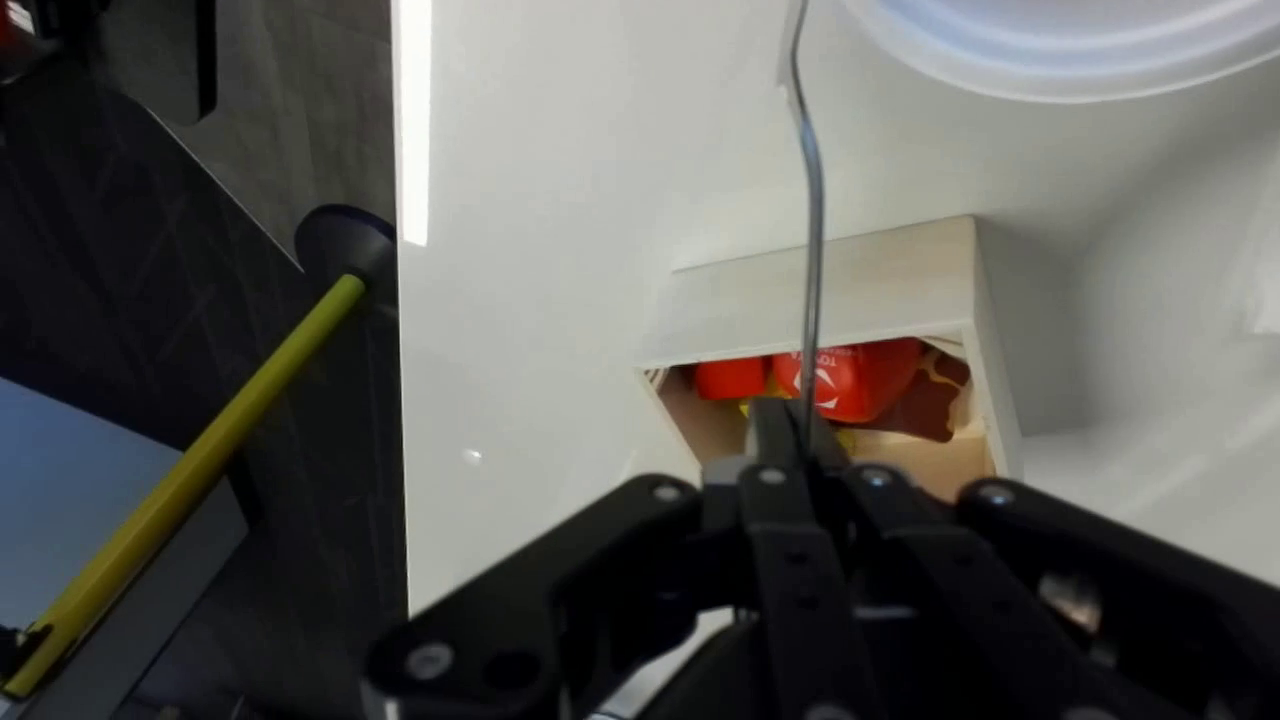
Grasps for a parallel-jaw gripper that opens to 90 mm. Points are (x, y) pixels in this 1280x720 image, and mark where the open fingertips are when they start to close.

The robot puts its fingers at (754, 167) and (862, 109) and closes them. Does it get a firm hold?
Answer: Yes

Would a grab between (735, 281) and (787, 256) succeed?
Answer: No

